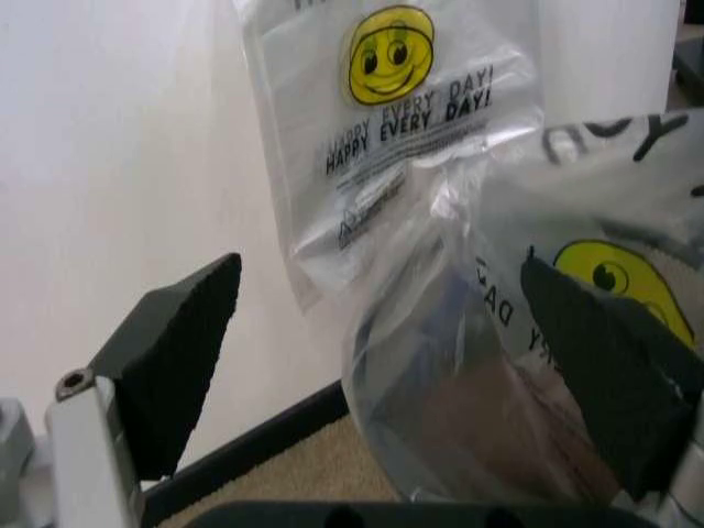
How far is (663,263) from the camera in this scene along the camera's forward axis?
0.24m

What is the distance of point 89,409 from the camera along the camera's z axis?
0.07 meters

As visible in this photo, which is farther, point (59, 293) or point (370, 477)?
point (370, 477)

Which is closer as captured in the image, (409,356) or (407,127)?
(409,356)

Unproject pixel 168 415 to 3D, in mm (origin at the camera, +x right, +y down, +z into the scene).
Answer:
(-43, 27, 84)

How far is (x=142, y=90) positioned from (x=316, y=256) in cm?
21.7

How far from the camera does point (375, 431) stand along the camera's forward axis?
8.23 inches

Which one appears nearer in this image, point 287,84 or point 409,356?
point 409,356

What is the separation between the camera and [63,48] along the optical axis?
1.070 feet

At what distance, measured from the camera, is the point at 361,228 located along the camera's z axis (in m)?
0.43

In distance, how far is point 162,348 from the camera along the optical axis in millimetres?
80

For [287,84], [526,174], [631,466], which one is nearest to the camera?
[631,466]

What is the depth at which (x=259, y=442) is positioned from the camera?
52.3cm

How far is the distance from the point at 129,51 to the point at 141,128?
5.5 centimetres

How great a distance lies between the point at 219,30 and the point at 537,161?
1.039 ft

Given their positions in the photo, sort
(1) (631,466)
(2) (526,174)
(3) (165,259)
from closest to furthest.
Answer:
(1) (631,466), (2) (526,174), (3) (165,259)

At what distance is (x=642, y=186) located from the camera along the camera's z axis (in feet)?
0.75

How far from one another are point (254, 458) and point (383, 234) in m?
0.31

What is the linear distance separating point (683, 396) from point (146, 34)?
16.75 inches

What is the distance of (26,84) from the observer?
32.5 cm

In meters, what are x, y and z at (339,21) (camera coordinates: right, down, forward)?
(-0.012, -0.190, 0.368)

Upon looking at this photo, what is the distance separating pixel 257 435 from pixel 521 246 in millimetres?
415

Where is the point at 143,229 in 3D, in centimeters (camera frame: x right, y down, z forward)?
(-23.1, -3.0, 39.3)
